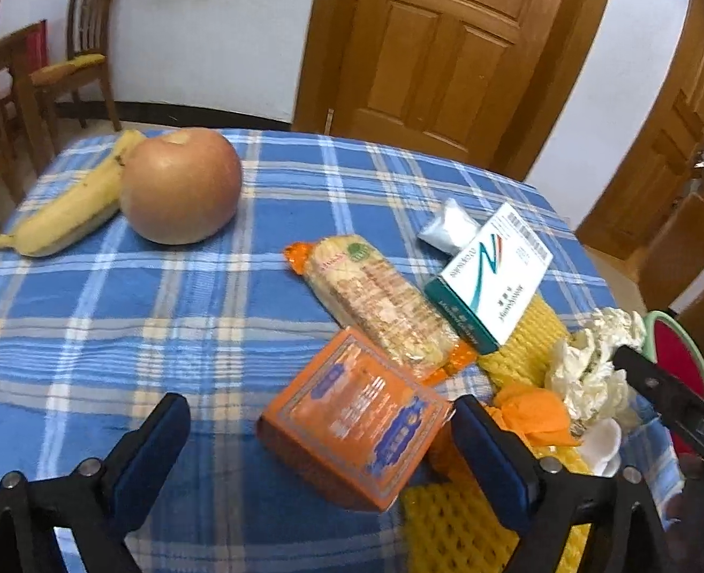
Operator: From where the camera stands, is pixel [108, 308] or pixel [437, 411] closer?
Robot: pixel [437, 411]
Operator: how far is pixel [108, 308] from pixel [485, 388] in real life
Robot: 0.204 meters
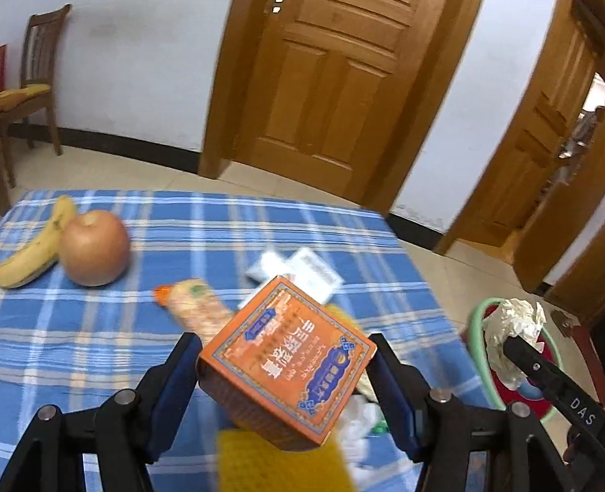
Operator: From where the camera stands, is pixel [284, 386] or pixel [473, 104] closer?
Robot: pixel [284, 386]
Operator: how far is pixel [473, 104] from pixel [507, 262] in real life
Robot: 1.341 meters
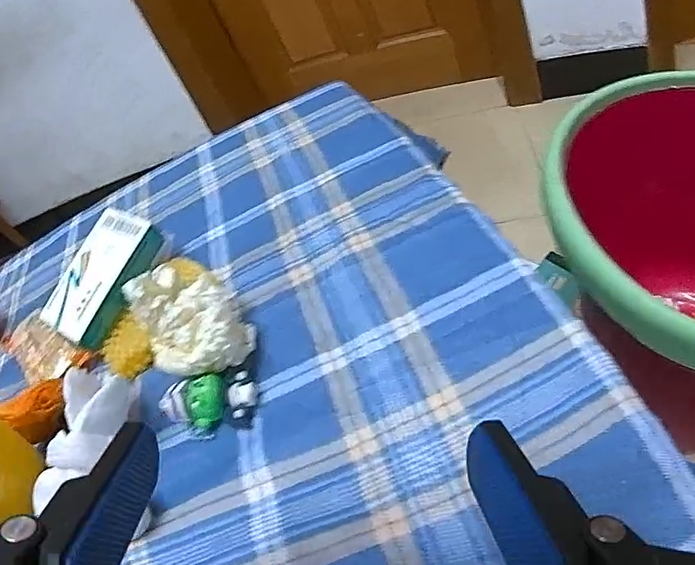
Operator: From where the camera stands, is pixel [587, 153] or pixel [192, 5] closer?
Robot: pixel [587, 153]
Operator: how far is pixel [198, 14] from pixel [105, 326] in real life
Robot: 1.346 meters
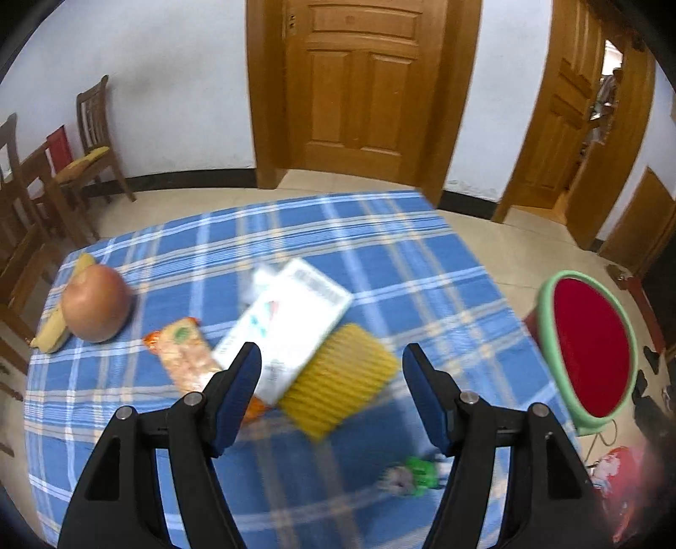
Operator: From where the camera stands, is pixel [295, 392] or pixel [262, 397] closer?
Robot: pixel [262, 397]
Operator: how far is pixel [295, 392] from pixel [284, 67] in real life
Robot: 1.447 meters
